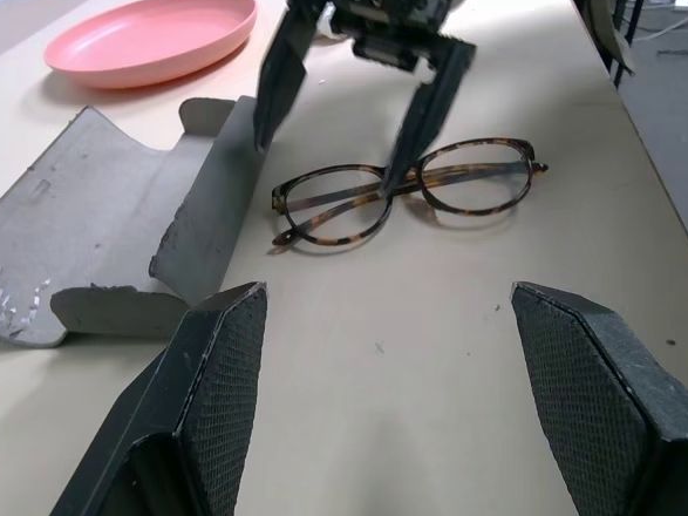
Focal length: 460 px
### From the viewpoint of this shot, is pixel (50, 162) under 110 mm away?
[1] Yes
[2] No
2

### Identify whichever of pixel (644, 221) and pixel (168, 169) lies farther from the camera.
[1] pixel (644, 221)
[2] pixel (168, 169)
2

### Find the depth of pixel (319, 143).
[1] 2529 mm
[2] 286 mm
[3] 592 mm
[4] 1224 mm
2

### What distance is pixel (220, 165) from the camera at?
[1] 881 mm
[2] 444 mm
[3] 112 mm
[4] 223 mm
4

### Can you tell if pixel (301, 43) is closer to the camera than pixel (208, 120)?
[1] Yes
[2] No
1

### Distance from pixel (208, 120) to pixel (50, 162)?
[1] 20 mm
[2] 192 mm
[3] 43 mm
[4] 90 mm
4

